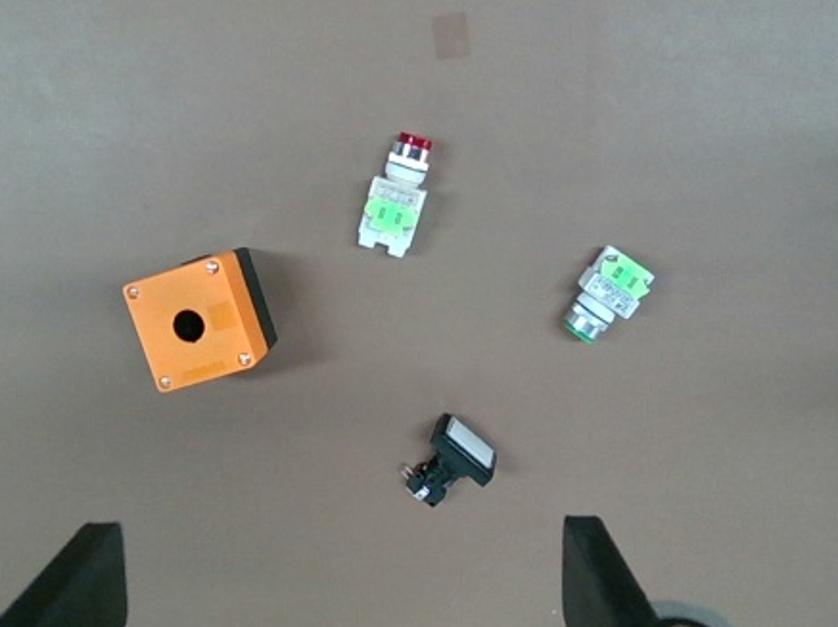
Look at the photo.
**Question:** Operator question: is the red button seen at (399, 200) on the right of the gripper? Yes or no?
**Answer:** yes

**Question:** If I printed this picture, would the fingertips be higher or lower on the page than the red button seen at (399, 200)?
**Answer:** lower

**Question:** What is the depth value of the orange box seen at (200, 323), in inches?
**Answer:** 19.5 inches

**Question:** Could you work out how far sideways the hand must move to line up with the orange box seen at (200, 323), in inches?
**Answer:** left: 4.7 inches

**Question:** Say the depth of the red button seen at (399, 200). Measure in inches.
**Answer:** 19.8 inches

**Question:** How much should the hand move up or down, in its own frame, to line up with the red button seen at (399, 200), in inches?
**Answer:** up: 2.7 inches

